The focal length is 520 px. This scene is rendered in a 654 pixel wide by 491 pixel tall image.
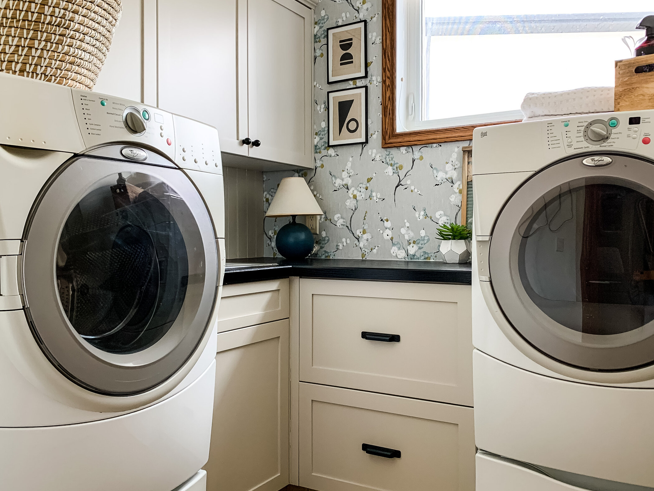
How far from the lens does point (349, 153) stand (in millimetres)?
2479

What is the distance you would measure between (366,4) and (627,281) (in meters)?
1.82

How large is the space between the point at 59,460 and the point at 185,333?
13.8 inches

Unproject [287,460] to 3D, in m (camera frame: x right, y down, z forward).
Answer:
(-0.14, 0.79, 1.91)

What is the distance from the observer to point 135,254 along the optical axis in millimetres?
1100

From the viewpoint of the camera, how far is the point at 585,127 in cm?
120

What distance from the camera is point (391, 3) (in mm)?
2354

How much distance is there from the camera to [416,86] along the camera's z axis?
240 cm

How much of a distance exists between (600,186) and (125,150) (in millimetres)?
1049

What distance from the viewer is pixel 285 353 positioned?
1.91 m

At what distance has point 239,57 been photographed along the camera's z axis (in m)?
2.11

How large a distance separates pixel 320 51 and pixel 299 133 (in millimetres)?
445

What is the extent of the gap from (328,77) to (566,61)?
1.07 m

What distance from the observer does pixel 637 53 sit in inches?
53.0

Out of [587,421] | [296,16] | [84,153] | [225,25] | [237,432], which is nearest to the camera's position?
[84,153]

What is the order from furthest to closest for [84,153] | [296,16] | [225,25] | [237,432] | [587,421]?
[296,16], [225,25], [237,432], [587,421], [84,153]

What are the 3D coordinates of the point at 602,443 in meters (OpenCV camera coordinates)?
(0.64, 0.46, 1.19)

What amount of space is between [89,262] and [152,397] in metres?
0.33

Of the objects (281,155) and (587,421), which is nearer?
(587,421)

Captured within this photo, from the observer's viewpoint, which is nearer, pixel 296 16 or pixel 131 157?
pixel 131 157

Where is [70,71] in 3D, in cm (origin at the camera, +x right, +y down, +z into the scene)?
(-55, -37, 114)

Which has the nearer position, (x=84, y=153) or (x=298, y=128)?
(x=84, y=153)

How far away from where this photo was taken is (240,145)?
2.11m
